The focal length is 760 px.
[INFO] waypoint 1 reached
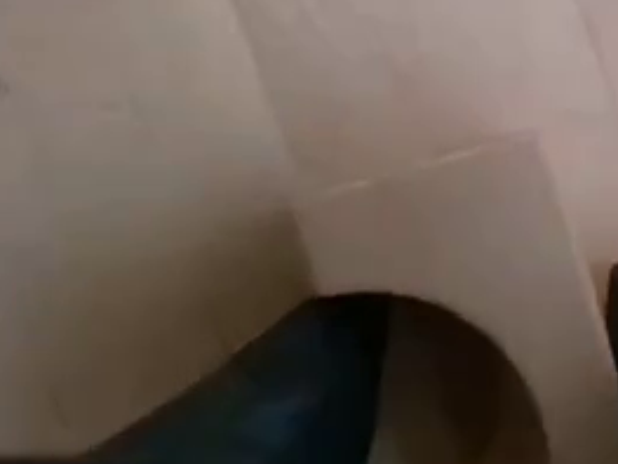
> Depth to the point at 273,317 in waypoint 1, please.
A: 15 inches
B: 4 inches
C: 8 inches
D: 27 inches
B: 4 inches
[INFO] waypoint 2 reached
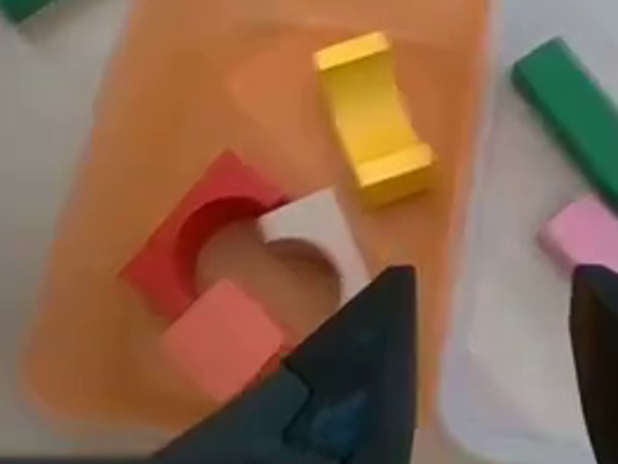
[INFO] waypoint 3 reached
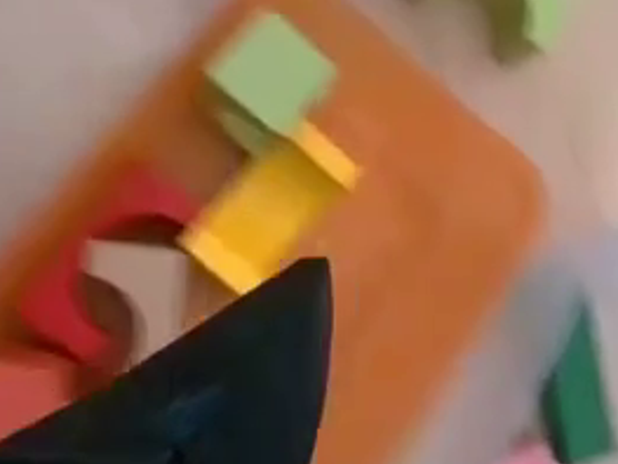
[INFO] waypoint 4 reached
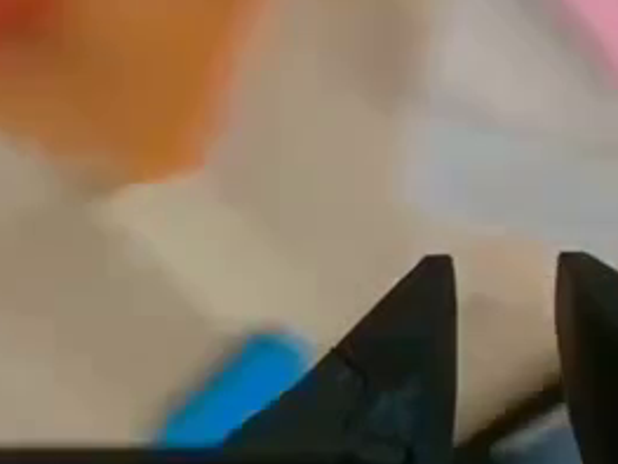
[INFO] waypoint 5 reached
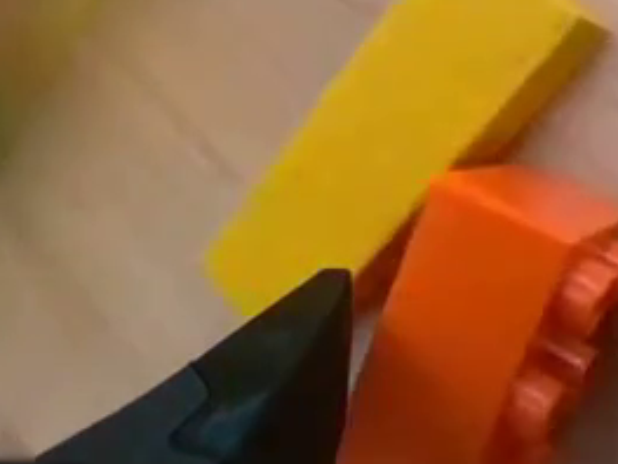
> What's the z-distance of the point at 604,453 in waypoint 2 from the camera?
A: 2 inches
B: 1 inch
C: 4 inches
C: 4 inches
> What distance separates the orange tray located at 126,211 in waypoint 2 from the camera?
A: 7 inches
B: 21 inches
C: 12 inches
C: 12 inches
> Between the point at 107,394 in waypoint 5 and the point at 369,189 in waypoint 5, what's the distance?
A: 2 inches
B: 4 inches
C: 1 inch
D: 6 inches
B: 4 inches
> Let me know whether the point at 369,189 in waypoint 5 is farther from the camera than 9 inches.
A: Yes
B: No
B: No
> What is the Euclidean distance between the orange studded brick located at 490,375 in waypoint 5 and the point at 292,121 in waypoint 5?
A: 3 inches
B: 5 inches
A: 3 inches
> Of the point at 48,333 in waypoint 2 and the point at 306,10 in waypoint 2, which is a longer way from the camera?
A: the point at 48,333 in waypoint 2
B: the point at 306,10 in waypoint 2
B: the point at 306,10 in waypoint 2
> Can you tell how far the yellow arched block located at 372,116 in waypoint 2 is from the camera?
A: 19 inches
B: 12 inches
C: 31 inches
B: 12 inches
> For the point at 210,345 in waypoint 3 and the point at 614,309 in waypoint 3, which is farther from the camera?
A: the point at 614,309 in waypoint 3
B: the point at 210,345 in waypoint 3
A: the point at 614,309 in waypoint 3
